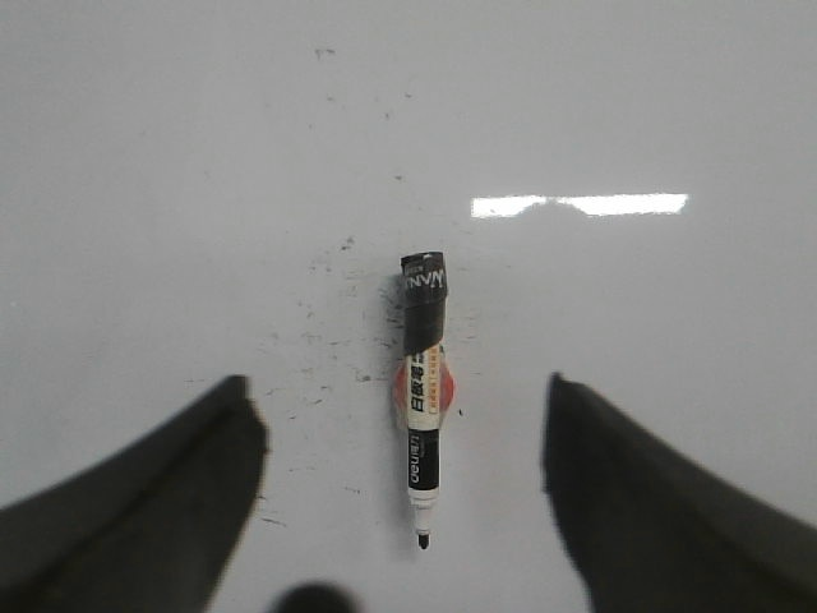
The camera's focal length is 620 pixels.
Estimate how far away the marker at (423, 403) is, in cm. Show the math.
Real size ≈ 14.8 cm
Edges: (423, 253), (423, 548)
Apparent size = 548 - 253 = 295 px
Depth = focal length * real size / apparent size = 620 * 14.8 / 295 = 31.1 cm
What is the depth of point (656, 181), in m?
0.301
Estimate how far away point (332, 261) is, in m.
0.309
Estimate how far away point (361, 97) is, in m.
0.302
